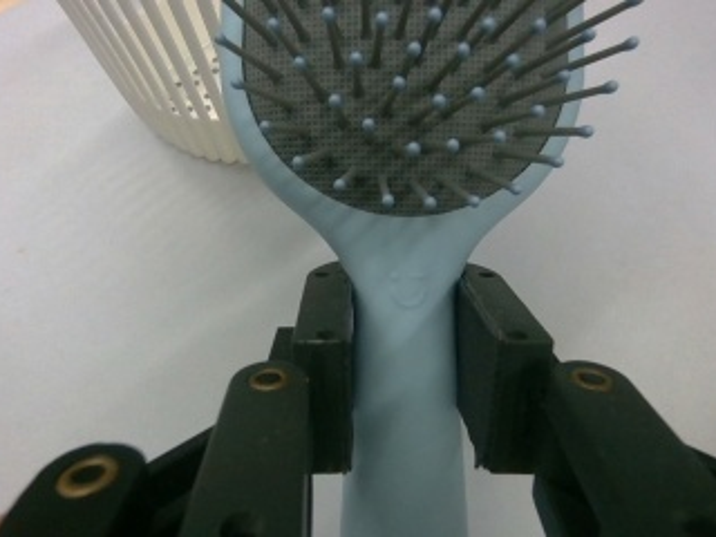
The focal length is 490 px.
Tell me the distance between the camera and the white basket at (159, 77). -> The range from the camera to the white basket at (159, 77) is 17.1 cm.
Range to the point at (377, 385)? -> The point at (377, 385) appears at a camera distance of 8.9 cm.
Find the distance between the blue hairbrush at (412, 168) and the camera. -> From the viewpoint of this photo, the blue hairbrush at (412, 168) is 8.5 cm away.
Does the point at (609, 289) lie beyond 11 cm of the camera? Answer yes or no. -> Yes.
